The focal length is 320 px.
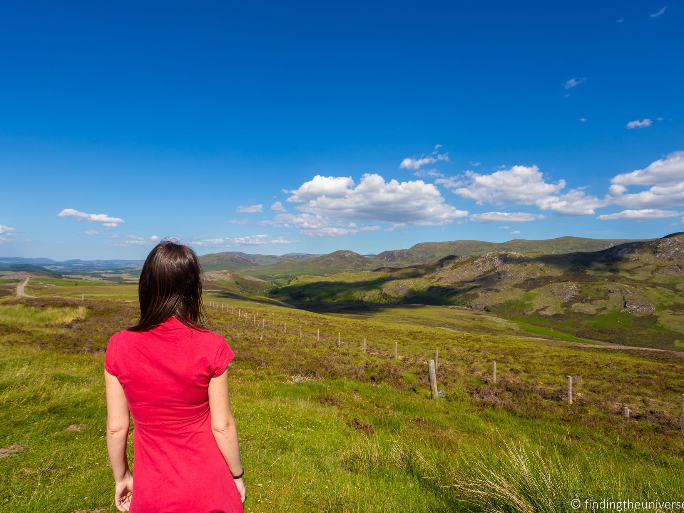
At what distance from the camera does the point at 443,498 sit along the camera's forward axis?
565 centimetres

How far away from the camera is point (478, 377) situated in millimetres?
22902

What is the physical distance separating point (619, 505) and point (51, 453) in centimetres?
962

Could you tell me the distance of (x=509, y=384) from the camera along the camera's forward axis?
2084cm

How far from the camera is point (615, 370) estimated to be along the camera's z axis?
35064mm

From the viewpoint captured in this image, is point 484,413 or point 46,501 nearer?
point 46,501

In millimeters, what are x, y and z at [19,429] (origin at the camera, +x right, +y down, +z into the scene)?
(-7203, 3885, 6808)

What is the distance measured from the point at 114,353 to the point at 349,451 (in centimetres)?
679

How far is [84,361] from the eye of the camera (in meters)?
14.4

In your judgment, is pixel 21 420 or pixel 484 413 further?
pixel 484 413

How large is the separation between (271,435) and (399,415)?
5.68 metres

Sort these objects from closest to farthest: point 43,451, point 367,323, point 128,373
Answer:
point 128,373
point 43,451
point 367,323

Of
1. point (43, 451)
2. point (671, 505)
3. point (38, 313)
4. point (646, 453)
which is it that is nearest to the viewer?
point (671, 505)

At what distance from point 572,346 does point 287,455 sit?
263 feet

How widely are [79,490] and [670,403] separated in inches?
1258

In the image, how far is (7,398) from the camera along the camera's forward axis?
311 inches

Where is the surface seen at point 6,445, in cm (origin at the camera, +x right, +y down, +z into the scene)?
(-685, 389, 622)

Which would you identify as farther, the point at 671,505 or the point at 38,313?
the point at 38,313

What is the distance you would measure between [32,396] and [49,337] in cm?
1565

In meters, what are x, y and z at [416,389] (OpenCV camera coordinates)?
(4.09, 7.52, 17.97)

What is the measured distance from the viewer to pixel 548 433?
480 inches

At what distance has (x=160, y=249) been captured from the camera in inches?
104

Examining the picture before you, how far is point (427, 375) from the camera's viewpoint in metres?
21.4
